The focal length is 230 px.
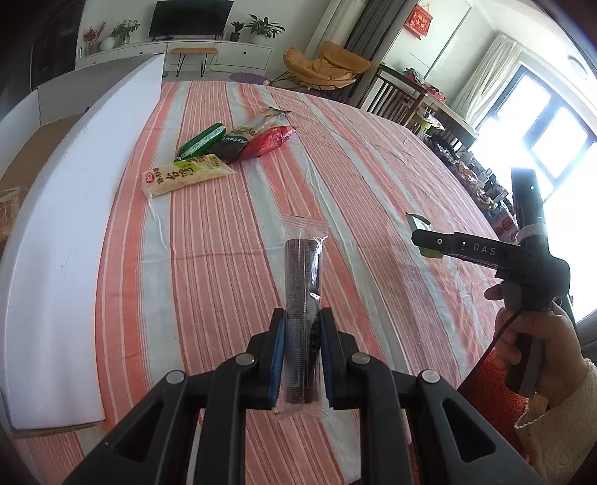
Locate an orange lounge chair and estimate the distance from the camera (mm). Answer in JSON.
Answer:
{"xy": [325, 67], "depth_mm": 1623}

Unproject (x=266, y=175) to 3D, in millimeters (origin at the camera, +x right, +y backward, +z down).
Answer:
(-42, -259, -97)

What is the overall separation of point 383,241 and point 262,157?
0.19 meters

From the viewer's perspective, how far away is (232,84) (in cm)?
40.9

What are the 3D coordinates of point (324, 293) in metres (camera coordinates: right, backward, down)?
(0.020, -0.200, 0.032)

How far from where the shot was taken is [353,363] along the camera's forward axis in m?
0.07

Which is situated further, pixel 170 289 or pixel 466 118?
pixel 466 118

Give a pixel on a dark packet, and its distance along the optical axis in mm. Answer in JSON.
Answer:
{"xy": [239, 140], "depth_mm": 255}

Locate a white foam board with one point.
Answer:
[75,224]

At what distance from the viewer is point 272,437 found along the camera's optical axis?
0.396ft

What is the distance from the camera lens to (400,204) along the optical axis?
0.34 meters

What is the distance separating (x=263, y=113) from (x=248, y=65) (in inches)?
97.90

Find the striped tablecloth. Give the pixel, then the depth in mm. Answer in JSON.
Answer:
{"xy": [373, 168], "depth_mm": 376}

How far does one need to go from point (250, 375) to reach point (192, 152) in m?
0.24

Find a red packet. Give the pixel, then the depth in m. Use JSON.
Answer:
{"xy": [267, 142], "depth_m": 0.257}

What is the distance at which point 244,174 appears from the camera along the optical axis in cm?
24.7

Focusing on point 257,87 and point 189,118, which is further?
point 257,87

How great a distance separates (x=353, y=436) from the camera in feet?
0.45

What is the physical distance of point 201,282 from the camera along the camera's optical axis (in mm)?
165

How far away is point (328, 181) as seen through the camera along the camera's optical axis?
29.9 centimetres

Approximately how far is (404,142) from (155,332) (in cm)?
71.8

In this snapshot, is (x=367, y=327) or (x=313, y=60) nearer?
(x=367, y=327)

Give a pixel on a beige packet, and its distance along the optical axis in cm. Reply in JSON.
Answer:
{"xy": [188, 174], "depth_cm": 20.1}
